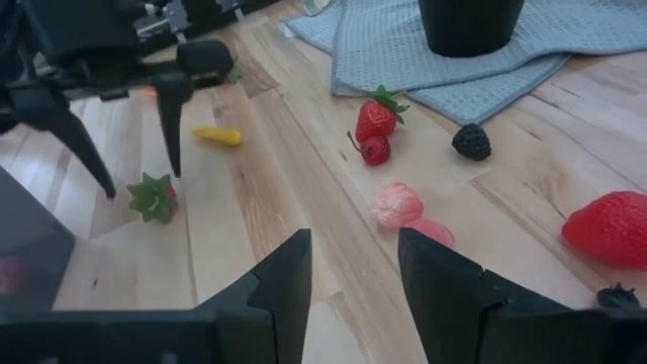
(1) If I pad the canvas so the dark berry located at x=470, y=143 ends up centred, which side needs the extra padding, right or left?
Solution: right
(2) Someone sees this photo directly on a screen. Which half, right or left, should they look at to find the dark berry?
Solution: right
